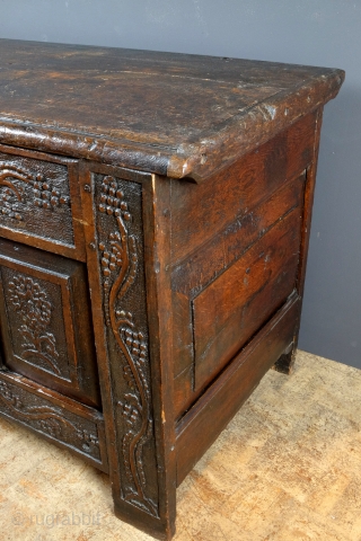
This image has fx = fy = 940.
Q: Sanity check: how long is the chest side panel @ column 235, row 256 really in centimeters? Answer in JSON.
A: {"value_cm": 58}
Q: Estimate the distance that separates the chest side panel @ column 235, row 256 and the horizontal wooden plank @ column 232, row 389. (Unit: centimeters) Answer in JSON.
A: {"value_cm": 29}
